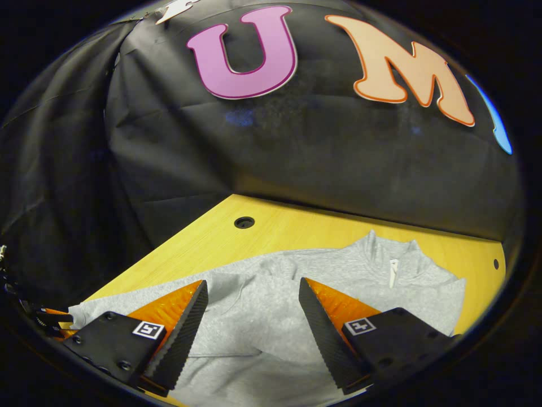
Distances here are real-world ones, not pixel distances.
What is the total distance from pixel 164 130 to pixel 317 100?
44.1 centimetres

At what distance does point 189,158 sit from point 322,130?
1.236 ft

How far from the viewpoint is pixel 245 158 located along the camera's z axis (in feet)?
1.611

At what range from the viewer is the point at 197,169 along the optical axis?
0.504 m

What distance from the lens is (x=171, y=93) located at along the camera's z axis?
37.8cm

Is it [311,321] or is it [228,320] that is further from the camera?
[228,320]

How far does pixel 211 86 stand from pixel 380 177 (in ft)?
1.639

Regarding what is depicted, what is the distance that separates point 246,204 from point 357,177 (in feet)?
1.103

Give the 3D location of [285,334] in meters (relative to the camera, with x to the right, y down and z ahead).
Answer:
(0.028, 0.214, 0.198)

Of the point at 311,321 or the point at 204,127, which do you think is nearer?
the point at 311,321

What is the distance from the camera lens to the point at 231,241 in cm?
40.3

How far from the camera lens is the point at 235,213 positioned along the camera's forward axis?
0.513 meters

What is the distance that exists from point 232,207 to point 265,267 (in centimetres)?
27.8

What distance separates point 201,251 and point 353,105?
51.2cm

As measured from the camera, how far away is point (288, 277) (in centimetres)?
30.9

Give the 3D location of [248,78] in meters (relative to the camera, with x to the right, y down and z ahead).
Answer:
(-0.044, -0.344, 0.339)

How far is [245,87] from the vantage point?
1.169 ft

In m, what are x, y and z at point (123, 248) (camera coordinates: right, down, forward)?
(-0.655, 0.227, 0.588)

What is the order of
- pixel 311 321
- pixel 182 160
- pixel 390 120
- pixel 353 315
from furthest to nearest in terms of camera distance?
pixel 182 160 → pixel 390 120 → pixel 311 321 → pixel 353 315

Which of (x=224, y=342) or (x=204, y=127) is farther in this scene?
(x=204, y=127)

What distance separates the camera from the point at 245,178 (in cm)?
53.6

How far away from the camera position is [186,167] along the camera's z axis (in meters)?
0.499

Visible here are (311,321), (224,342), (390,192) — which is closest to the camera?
(311,321)
